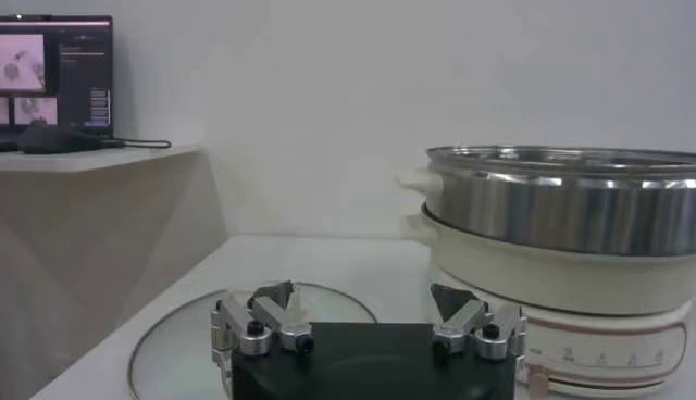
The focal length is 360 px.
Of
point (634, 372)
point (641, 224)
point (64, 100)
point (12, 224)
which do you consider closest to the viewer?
point (641, 224)

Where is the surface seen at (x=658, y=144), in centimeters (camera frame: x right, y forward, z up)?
(57.9, 66.4, 10.8)

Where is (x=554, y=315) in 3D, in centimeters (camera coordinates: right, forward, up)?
(18.3, 31.8, -10.2)

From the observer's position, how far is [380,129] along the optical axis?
745mm

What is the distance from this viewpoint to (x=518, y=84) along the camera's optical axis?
0.695 m

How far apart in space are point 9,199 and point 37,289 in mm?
240

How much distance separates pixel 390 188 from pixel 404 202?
41mm

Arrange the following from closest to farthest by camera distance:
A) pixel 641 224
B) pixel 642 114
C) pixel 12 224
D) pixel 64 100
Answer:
pixel 641 224
pixel 642 114
pixel 64 100
pixel 12 224

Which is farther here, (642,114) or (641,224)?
(642,114)

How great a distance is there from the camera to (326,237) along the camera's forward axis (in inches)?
31.33

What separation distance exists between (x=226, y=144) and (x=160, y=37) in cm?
26.8

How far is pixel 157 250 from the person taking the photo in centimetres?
85.7

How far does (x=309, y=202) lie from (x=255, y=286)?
25.5cm

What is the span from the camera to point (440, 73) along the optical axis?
71.1 cm

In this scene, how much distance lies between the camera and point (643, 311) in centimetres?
30.2

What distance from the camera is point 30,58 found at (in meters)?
0.763

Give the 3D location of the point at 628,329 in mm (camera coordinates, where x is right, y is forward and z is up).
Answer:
(239, 304, -110)

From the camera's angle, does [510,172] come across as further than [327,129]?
No

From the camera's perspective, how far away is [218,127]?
785 millimetres

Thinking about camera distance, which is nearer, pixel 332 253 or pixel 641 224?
pixel 641 224

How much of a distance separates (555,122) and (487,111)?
0.422ft

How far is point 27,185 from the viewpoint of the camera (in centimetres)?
85.6

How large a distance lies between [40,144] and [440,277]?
0.583 m
